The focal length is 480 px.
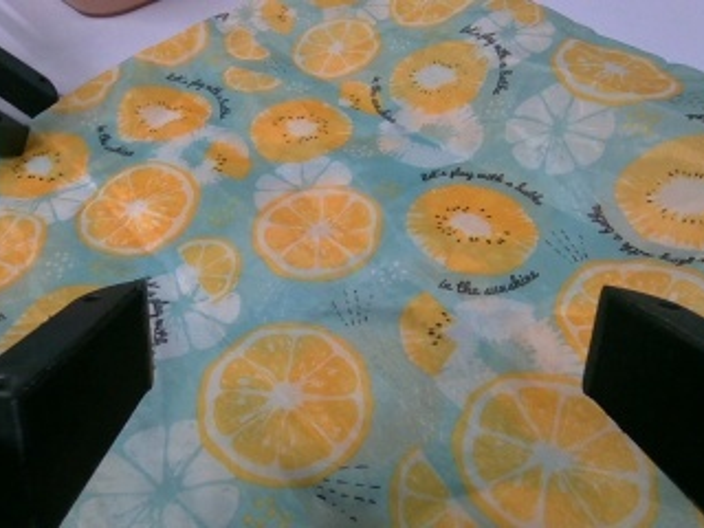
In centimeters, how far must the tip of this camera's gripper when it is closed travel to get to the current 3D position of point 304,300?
6.0

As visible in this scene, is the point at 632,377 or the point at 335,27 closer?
the point at 632,377

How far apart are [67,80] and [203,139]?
0.373 ft

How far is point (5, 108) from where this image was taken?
0.250m

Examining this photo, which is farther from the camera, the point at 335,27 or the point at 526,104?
the point at 335,27

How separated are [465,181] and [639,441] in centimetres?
13.7

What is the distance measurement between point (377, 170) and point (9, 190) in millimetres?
167

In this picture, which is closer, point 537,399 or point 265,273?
point 537,399

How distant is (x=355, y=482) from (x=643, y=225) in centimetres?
14.2

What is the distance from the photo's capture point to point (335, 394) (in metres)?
0.148

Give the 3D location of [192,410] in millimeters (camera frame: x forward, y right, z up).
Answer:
(144, -49, -45)

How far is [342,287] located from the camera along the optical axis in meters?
0.172

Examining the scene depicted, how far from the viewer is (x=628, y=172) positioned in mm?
201

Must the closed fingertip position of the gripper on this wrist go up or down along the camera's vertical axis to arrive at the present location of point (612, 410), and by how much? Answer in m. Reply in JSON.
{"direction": "down", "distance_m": 0.020}

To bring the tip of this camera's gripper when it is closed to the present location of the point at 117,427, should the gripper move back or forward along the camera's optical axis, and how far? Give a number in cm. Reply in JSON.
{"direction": "back", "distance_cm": 3.5}

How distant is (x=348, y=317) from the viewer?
0.541ft

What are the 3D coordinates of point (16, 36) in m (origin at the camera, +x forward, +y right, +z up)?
(0.299, -0.222, 0.151)

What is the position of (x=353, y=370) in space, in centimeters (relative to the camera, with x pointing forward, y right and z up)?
(15.3, 0.0, -3.4)

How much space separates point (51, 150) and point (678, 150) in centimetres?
28.0

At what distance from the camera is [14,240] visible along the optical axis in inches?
7.34

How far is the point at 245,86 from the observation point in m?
0.248

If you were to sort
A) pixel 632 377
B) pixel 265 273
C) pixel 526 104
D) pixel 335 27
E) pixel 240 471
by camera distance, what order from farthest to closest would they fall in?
1. pixel 335 27
2. pixel 526 104
3. pixel 265 273
4. pixel 240 471
5. pixel 632 377

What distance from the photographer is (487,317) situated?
0.164 m

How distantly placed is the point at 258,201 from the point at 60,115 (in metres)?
0.127

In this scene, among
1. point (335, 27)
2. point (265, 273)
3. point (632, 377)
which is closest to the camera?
point (632, 377)

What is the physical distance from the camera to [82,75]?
26.7 cm

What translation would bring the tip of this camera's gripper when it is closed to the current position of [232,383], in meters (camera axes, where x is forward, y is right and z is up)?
(0.037, -0.039, -0.032)
